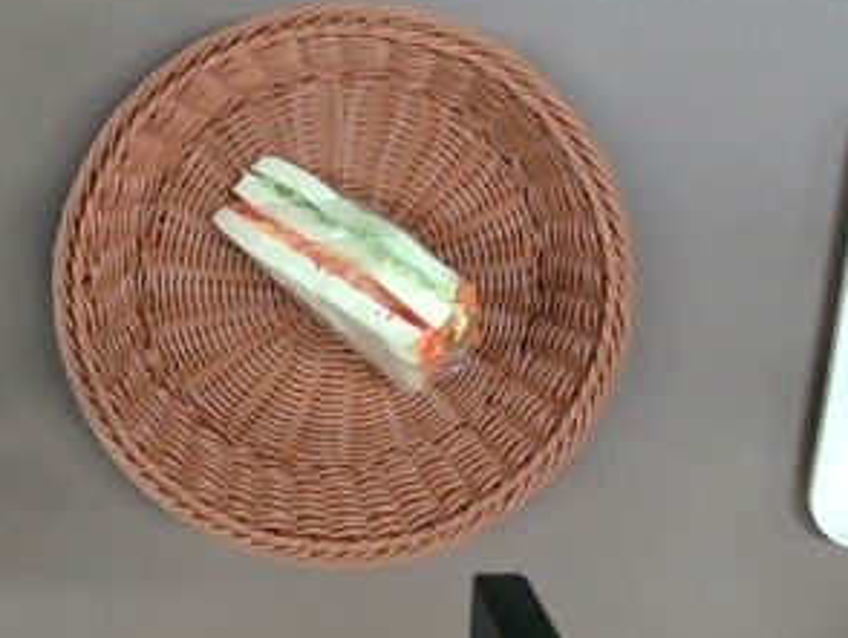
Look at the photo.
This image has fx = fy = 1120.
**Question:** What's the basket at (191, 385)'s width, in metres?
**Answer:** About 0.295 metres, judging by the image.

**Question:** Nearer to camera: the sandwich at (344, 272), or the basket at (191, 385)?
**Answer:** Pretty sure it's the sandwich.

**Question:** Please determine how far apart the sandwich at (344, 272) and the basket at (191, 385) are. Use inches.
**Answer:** Looks like 5.4 inches.

